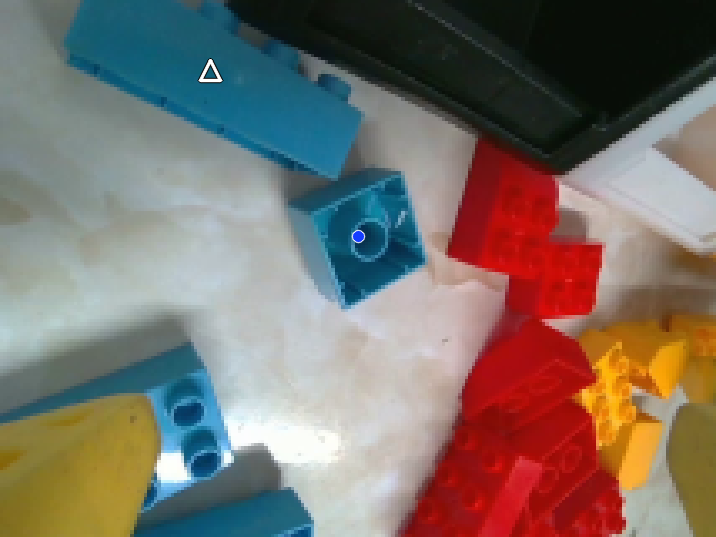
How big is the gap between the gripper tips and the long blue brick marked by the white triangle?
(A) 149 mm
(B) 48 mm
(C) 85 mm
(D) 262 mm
(C)
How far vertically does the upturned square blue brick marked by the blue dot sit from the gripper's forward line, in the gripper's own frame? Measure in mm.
4 mm up
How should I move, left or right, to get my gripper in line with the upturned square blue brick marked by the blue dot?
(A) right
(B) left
(B)
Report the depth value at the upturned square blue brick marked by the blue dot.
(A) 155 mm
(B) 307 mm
(A)
